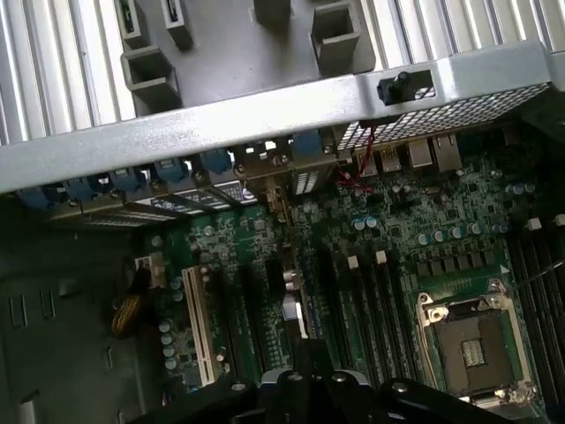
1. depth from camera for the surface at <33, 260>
~16.3 cm
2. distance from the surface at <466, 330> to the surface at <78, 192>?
~27.1 cm
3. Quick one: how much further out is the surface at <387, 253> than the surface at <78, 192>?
~11.2 cm
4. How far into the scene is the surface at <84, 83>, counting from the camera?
~30.7 cm
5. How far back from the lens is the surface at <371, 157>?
~25.7 cm
